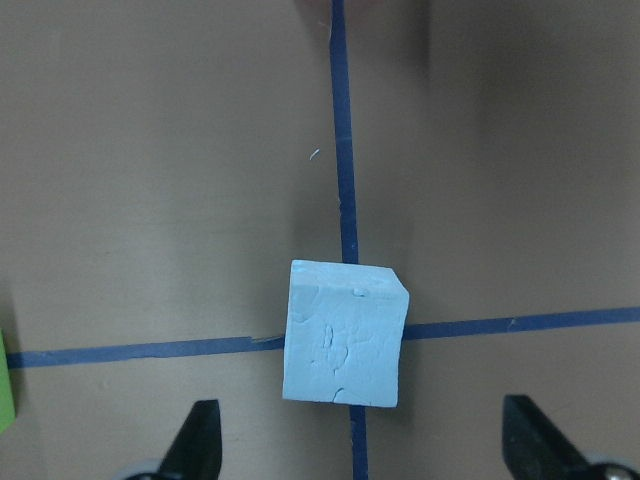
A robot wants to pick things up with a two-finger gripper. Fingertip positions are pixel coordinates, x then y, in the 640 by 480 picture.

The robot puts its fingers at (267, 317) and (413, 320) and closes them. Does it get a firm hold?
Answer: Yes

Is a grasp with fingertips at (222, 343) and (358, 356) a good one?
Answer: No

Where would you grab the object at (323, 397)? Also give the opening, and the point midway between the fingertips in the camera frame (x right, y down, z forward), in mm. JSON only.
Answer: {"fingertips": [[266, 319], [410, 332]], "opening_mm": 79, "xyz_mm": [9, 46, 252]}

